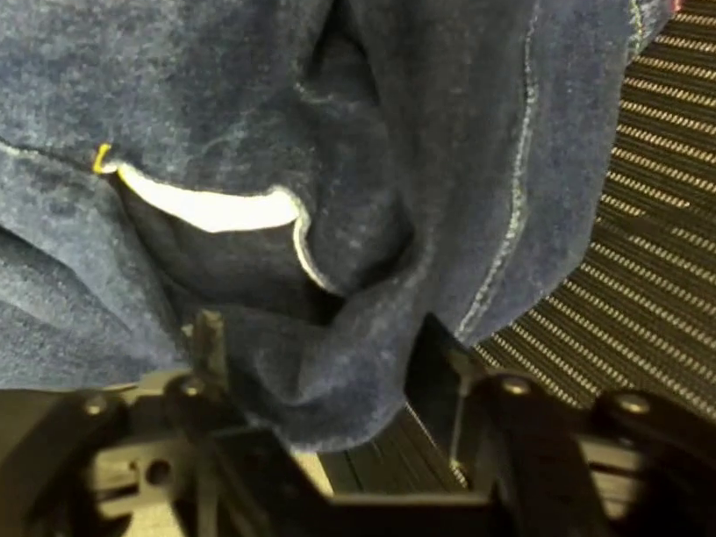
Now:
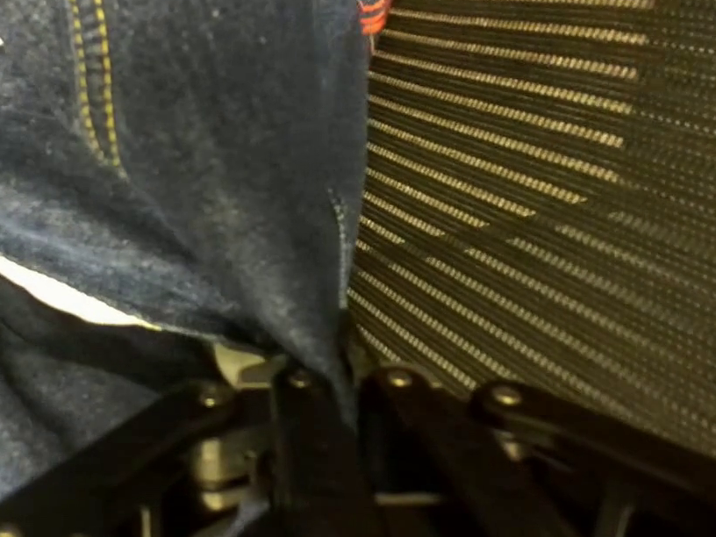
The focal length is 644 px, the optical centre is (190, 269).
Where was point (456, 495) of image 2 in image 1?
on the gripper
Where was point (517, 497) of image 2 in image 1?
on the gripper
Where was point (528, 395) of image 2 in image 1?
on the gripper
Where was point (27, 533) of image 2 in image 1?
on the gripper
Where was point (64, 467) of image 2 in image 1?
on the gripper
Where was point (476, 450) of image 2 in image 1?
on the gripper
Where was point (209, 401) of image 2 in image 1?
on the gripper
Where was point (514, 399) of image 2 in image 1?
on the gripper
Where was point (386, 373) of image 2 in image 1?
on the gripper
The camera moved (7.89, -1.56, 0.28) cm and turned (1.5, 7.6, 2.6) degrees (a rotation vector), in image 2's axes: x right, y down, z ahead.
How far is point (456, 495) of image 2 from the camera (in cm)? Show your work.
Match in image 1: it moves with the camera, so can't triangulate
Depth by eye ≈ 8.9 cm
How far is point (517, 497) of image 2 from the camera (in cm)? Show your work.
Match in image 1: it moves with the camera, so can't triangulate
Depth by eye ≈ 8.7 cm
